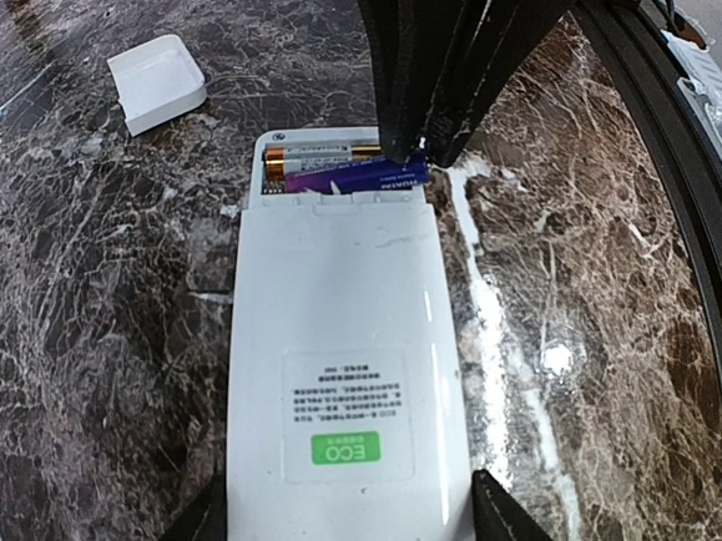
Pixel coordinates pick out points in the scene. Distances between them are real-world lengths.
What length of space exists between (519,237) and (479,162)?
3.3 cm

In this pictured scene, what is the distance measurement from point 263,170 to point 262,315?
0.048 metres

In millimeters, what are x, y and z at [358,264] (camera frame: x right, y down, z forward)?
(-1, -1, 108)

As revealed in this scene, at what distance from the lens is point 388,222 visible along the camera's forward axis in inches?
4.51

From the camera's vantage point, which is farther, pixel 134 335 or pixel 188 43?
pixel 188 43

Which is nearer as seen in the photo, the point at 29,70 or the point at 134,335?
the point at 134,335

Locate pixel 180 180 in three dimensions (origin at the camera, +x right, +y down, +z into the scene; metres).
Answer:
(-0.064, -0.032, 0.140)

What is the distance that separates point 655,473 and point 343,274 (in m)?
0.114

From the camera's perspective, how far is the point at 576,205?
0.144 m

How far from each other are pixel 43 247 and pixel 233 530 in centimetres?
11.9

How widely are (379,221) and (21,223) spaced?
13.7cm

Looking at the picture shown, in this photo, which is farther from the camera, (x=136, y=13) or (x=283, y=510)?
(x=136, y=13)

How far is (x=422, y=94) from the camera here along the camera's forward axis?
0.304 ft

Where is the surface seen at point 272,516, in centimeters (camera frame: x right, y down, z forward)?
(-1.8, 5.2, 7.9)

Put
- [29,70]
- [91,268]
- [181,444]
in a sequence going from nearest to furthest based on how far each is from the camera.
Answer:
[181,444]
[91,268]
[29,70]

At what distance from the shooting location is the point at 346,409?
91mm

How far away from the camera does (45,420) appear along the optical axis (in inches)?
3.87

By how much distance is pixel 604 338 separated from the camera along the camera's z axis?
0.396 ft

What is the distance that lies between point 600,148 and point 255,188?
143 mm

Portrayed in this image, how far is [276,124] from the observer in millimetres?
154

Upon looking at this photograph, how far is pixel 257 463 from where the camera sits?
85 mm

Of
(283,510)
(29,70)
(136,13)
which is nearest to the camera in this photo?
(283,510)

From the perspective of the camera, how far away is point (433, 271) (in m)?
0.109
